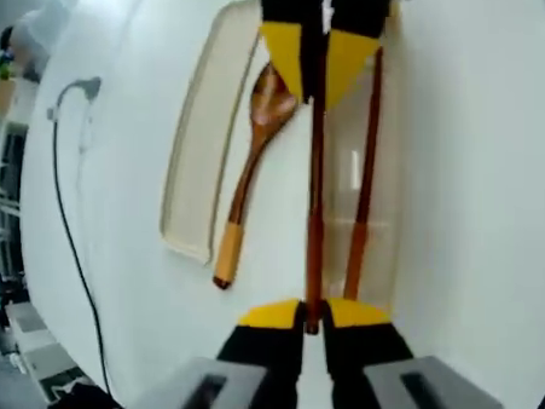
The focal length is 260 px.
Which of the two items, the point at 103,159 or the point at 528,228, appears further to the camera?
the point at 103,159

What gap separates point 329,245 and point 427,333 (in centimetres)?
10.0

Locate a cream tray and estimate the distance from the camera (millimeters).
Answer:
[197, 142], 206 millimeters

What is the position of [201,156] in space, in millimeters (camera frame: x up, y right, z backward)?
(39, -61, -204)

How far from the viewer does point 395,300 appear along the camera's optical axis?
14.8 cm

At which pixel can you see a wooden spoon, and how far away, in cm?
[253, 155], 17.9 cm

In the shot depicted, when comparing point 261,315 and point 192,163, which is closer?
point 261,315

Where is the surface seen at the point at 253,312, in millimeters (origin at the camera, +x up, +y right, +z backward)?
(-43, -9, -94)

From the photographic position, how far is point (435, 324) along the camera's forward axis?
0.449ft

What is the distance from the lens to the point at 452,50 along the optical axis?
0.130 metres

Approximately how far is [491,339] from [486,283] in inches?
2.07

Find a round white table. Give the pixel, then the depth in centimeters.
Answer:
(490, 179), 12.4 centimeters

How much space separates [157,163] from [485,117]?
0.280 m

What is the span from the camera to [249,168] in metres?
0.180

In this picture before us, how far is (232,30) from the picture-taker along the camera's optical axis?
0.200 meters

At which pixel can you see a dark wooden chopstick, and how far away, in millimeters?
(316, 202), 128 millimeters

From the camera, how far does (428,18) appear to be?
0.135 m

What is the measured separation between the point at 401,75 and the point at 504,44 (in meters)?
0.114

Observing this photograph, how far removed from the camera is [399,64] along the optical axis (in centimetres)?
14.6

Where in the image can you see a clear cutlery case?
[386,252]

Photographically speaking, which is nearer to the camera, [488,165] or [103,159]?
[488,165]

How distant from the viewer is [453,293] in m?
0.133
